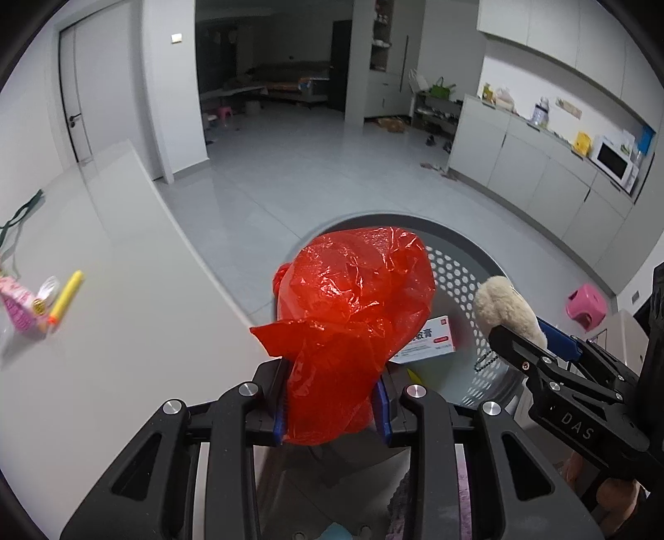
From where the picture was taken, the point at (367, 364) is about 8.6 cm away.
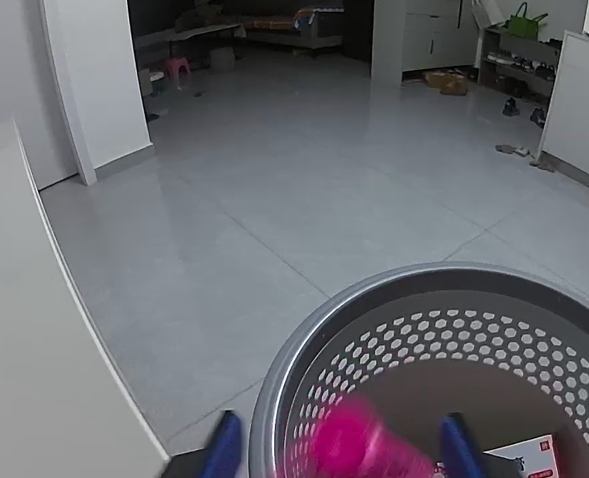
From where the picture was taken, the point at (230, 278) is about 137.9 cm away.
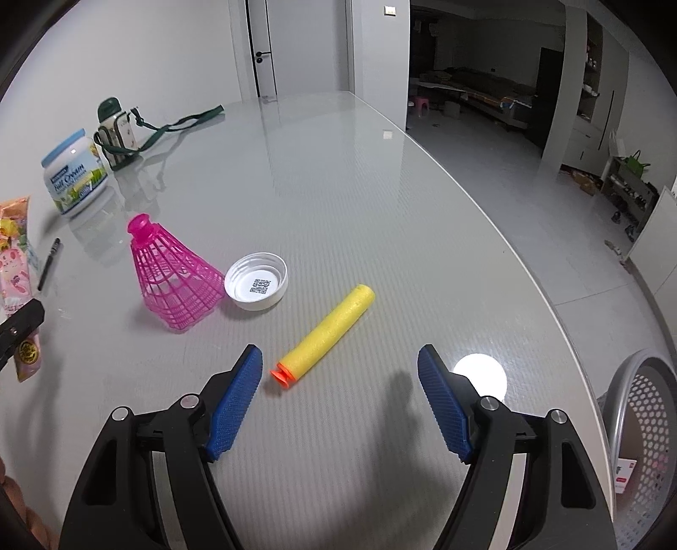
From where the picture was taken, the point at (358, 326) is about 14.5 cm away.
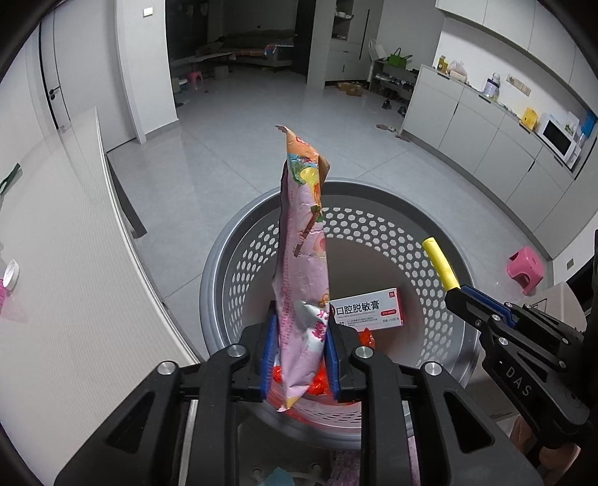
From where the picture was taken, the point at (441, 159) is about 180.4 cm away.
